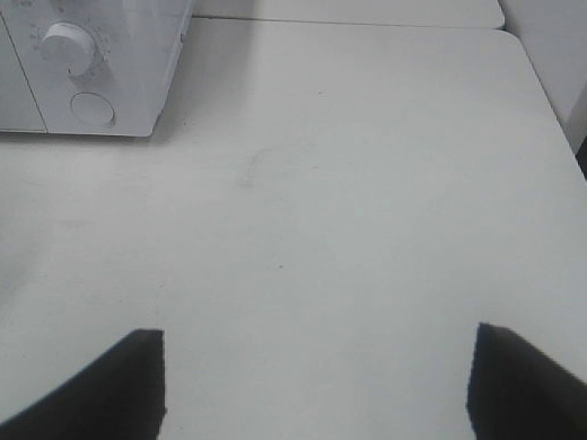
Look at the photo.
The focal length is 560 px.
What's the z-distance of the microwave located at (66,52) from the camera? [cm] 43.1 cm
gripper has to go left to reach the round button located at (90,108)? Yes
Would a 20 cm advance of the TCP along its approach vector fall short of the round button located at (90,108)? Yes
